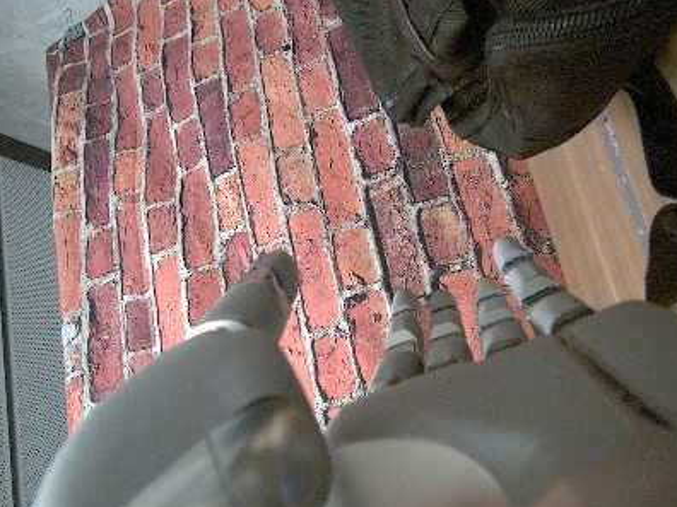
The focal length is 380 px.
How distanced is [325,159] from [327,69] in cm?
16.0

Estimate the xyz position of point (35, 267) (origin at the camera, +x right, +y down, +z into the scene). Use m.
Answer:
(-1.023, 0.049, 1.459)

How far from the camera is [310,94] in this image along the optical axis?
0.69 metres

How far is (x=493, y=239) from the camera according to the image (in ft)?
1.71

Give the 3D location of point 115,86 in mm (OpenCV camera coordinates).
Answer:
(-467, -327, 904)

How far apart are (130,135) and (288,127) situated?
0.36 metres

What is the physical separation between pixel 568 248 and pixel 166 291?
2.100ft

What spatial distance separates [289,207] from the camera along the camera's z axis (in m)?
0.65

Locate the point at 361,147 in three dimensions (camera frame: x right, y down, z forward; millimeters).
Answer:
(42, -157, 625)

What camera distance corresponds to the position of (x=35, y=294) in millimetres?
1426

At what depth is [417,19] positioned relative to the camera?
194 mm

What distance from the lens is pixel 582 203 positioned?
0.35m

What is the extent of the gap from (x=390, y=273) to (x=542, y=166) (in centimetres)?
24.4

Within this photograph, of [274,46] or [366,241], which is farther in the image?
[274,46]

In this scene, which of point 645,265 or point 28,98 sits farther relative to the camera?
point 28,98

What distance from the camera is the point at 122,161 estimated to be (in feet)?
2.71

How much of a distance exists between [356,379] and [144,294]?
417mm

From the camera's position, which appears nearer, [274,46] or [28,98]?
[274,46]

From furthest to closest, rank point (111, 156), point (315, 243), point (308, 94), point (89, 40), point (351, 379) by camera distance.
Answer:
point (89, 40) → point (111, 156) → point (308, 94) → point (315, 243) → point (351, 379)

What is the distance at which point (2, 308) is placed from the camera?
133.7cm

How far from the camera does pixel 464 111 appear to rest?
0.27 meters

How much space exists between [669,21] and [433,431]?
15.1cm

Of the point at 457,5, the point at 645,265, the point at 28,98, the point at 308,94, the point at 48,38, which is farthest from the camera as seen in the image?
the point at 28,98
